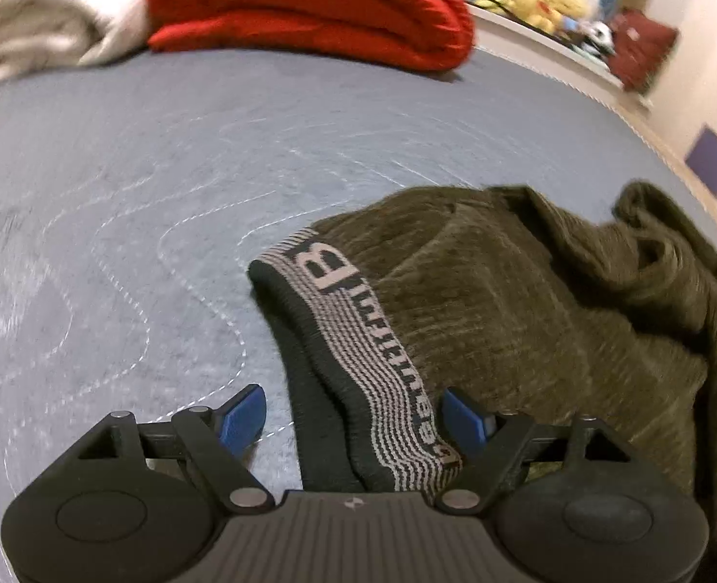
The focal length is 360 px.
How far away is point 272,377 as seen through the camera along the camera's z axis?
0.16 metres

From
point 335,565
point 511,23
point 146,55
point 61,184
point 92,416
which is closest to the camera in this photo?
point 335,565

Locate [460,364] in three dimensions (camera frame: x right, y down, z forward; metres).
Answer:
(0.046, 0.032, 0.155)

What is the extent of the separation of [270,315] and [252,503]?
0.13 meters

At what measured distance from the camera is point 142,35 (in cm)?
43.9

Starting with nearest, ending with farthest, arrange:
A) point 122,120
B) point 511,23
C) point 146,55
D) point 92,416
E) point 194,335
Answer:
point 92,416 → point 194,335 → point 122,120 → point 146,55 → point 511,23

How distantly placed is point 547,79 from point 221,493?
131.3 cm

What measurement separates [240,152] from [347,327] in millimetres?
197

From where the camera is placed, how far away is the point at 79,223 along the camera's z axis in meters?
0.19

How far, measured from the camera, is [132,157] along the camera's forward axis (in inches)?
9.45

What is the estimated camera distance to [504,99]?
0.56 meters

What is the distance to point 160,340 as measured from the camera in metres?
0.15

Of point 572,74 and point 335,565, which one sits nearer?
point 335,565

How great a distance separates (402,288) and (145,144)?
0.26 metres

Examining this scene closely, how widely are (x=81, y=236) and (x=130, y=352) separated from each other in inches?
4.02

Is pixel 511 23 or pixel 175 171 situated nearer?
pixel 175 171

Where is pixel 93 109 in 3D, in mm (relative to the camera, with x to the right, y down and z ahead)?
(-301, -211, 288)

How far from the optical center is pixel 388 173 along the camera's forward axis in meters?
0.29

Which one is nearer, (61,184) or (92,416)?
(92,416)

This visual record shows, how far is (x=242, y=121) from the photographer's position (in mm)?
303

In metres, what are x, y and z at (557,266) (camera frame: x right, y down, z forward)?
(0.138, -0.018, 0.222)

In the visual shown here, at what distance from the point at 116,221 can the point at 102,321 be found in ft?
0.26

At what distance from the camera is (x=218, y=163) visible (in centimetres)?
25.2
